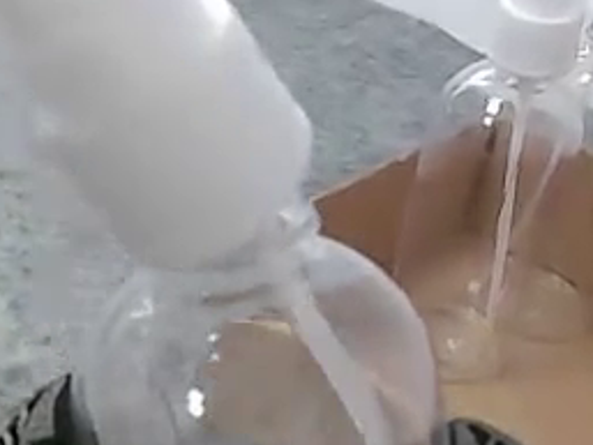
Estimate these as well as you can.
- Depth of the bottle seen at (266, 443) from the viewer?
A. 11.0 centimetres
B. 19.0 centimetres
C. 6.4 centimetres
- A.
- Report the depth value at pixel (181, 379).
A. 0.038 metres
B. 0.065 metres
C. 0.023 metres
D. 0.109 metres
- D.
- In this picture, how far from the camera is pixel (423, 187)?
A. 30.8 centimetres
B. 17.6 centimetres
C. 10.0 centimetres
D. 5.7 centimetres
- A.
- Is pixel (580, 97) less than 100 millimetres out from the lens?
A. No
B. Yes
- A.
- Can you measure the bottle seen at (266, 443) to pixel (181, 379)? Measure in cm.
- 1.1 centimetres
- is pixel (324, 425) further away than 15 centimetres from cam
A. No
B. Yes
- A.
